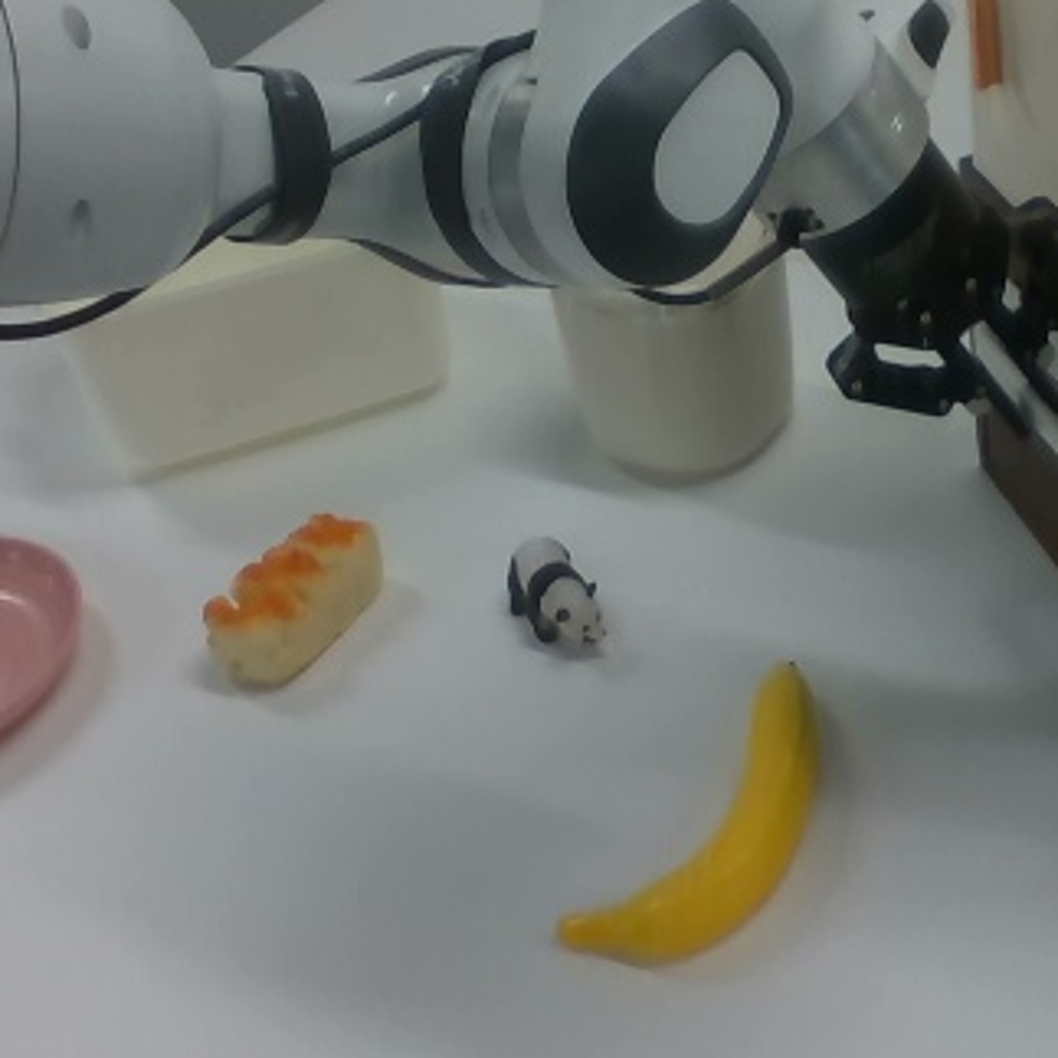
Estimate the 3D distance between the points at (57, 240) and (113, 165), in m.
0.027
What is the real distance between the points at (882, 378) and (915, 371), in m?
0.033
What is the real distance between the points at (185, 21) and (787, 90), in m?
0.248
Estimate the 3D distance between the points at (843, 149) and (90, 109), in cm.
33.5
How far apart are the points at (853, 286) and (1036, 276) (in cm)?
10.1
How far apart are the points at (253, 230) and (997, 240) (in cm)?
33.4
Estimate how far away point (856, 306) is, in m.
0.886
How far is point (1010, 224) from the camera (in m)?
0.902
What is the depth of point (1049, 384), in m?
0.953
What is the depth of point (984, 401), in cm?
94.7
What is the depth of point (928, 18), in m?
0.864
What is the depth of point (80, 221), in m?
0.574
